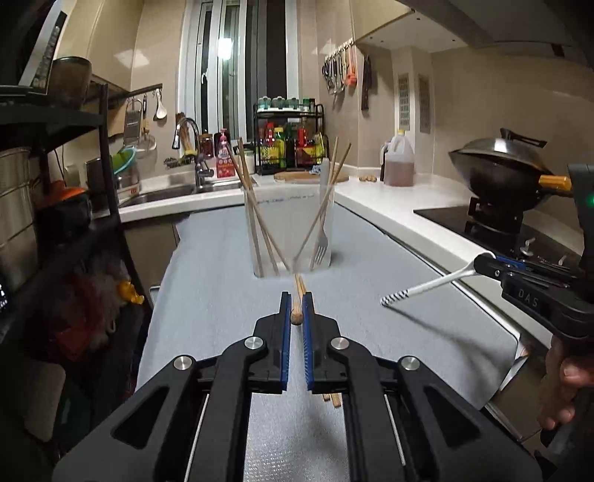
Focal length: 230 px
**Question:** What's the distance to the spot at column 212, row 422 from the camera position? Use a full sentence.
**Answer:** The distance from the camera to the spot at column 212, row 422 is 0.039m.

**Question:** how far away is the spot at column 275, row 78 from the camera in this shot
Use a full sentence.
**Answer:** Measured from the camera, the spot at column 275, row 78 is 1.203m away.

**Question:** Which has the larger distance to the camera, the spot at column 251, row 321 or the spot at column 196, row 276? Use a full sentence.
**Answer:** Of the spot at column 251, row 321 and the spot at column 196, row 276, the one sitting further away is the spot at column 196, row 276.

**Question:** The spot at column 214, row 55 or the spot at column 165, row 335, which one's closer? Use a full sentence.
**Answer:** Of the spot at column 165, row 335 and the spot at column 214, row 55, the shallower in depth is the spot at column 165, row 335.

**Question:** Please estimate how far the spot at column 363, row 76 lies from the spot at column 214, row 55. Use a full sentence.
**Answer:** The real-world distance between the spot at column 363, row 76 and the spot at column 214, row 55 is approximately 0.979m.

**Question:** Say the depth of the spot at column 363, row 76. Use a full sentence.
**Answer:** The distance from the camera to the spot at column 363, row 76 is 0.816m.

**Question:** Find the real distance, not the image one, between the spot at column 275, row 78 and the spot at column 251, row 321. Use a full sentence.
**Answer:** A string stretched from the spot at column 275, row 78 to the spot at column 251, row 321 would measure 1.481m.

